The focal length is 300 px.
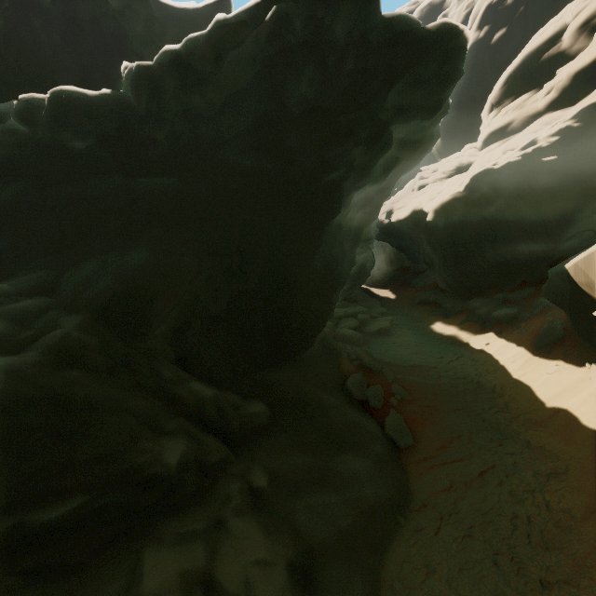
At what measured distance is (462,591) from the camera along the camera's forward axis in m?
7.03

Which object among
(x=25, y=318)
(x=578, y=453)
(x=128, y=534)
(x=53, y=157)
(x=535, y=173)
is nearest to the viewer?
(x=128, y=534)

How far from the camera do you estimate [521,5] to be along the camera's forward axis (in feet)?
126

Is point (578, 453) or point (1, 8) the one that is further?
point (1, 8)

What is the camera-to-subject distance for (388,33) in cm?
1143

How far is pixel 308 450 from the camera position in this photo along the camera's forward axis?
10156 millimetres

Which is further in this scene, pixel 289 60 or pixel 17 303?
pixel 289 60

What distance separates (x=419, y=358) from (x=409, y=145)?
1156 centimetres

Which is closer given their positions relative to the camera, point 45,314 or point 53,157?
point 45,314

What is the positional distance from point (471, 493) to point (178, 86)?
749 inches

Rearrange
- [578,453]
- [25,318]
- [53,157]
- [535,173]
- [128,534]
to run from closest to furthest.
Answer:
[128,534] → [25,318] → [578,453] → [53,157] → [535,173]

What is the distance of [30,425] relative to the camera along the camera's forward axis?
6109mm

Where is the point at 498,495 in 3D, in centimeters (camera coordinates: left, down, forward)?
(-621, 612, 922)

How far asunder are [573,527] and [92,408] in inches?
507

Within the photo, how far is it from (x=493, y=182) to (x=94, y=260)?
2180 centimetres

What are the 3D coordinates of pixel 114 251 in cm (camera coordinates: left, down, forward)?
(656, -164, 1062)

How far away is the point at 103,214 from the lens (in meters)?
11.8

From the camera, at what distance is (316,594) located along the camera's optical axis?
22.2ft

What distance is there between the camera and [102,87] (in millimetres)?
33688

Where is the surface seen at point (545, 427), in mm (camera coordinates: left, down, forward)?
(-9587, 5037, 11555)

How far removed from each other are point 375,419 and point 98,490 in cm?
914

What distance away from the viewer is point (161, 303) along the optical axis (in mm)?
10156

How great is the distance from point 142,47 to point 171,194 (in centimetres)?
3530
